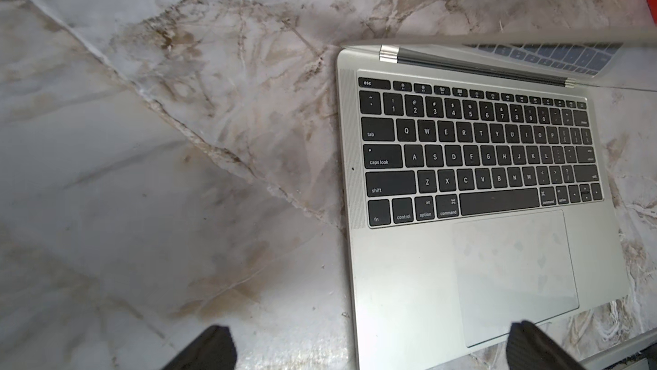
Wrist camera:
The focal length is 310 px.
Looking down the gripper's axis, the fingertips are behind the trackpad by 4.9 inches.
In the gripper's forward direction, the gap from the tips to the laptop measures 5.5 inches.
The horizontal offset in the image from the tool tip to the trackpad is 4.7 inches right.
